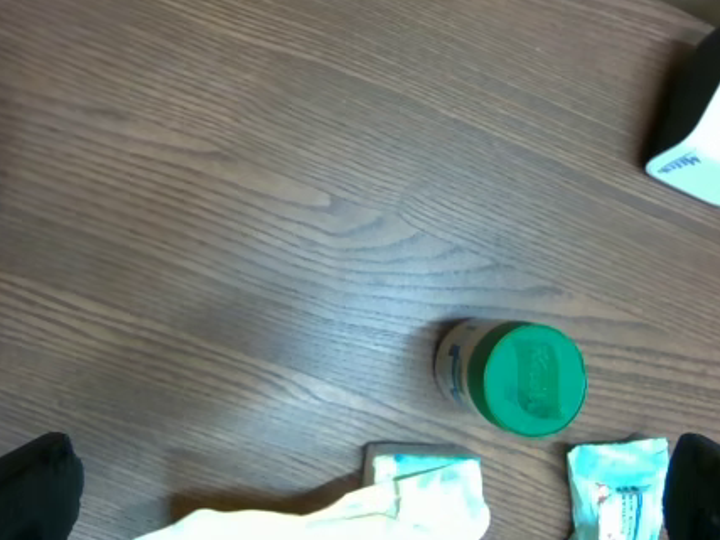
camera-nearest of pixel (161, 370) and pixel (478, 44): pixel (161, 370)
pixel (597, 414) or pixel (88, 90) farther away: pixel (597, 414)
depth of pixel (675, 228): 44 cm
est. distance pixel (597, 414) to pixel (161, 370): 32 cm
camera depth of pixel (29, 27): 35 cm
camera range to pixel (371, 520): 34 cm
